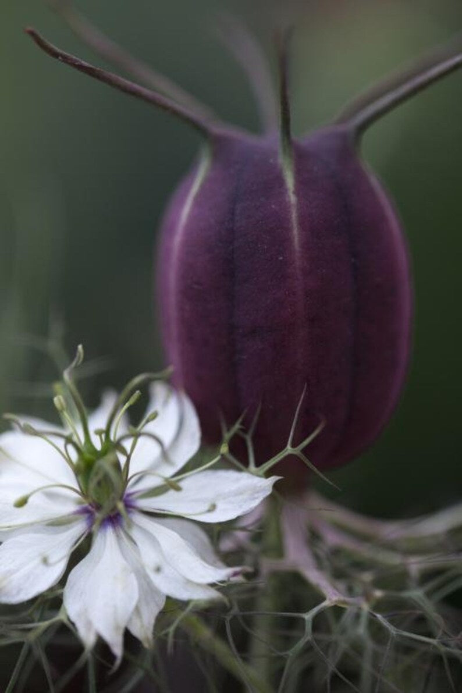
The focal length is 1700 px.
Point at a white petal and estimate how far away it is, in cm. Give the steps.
Pixel: (212, 496)
Edge pixels: (137, 505), (280, 478)
Span in pixels = √((280 − 137)² + (505 − 478)²) = 146 px
Real span ≈ 1.1 cm
Distance = focal length × real span / span in pixels = 1700 × 1.1 / 146 = 12.8 cm
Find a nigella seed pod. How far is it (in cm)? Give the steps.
Pixel: (288, 292)
Edge pixels: (258, 140), (321, 467)
Span in pixels = √((321 − 258)² + (467 − 140)²) = 333 px
Real span ≈ 2.6 cm
Distance = focal length × real span / span in pixels = 1700 × 2.6 / 333 = 13.3 cm
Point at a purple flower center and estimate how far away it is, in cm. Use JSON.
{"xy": [109, 518], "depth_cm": 13.0}
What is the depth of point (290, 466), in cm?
14.0
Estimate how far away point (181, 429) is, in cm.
13.8
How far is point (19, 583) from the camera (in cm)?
12.4
